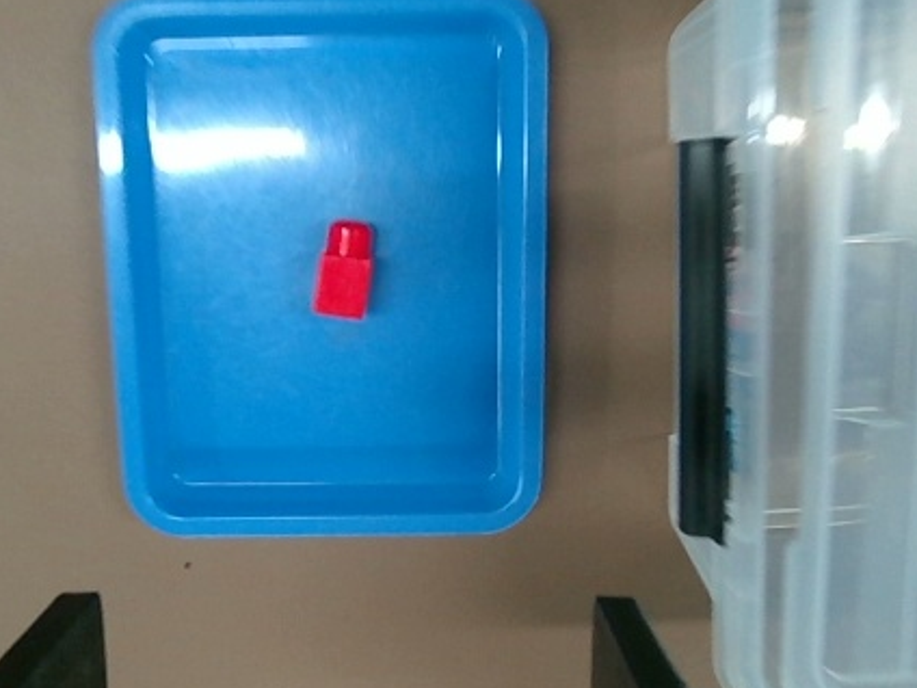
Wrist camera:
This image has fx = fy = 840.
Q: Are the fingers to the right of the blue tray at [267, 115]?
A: yes
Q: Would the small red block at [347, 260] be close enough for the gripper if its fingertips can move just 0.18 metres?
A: no
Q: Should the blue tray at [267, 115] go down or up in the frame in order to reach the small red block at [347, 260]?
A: down
